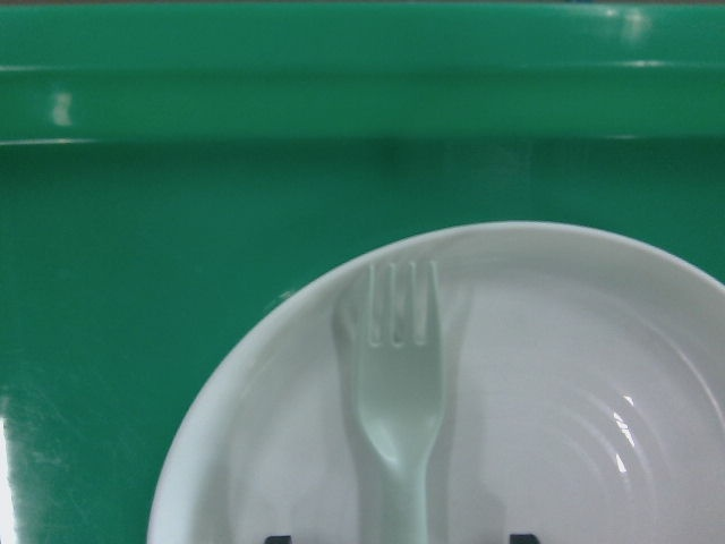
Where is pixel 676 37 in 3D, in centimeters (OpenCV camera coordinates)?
(7.1, -5.3, 11.8)

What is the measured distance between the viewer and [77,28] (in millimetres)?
109

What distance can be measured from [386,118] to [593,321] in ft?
0.26

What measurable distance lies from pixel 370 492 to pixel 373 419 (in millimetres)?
22

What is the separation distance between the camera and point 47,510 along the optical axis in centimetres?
15.5

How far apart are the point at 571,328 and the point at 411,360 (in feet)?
0.15

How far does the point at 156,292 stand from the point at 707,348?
0.15m

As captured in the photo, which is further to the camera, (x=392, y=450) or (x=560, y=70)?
(x=392, y=450)

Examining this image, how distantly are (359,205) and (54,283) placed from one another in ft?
0.29

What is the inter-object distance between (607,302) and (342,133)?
0.09m

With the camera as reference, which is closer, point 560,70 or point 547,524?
point 560,70

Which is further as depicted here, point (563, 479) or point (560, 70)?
point (563, 479)

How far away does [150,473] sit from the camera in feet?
0.51

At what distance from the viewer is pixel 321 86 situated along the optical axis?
123mm

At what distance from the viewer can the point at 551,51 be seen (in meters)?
0.12

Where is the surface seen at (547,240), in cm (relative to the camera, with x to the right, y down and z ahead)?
(4.8, -0.9, 13.6)

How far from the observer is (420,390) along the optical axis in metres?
0.15

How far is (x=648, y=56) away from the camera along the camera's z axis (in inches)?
4.69

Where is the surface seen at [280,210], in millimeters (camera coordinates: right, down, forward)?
(-23, -18, 146)

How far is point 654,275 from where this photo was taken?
138 mm

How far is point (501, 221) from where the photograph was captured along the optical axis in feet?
0.49
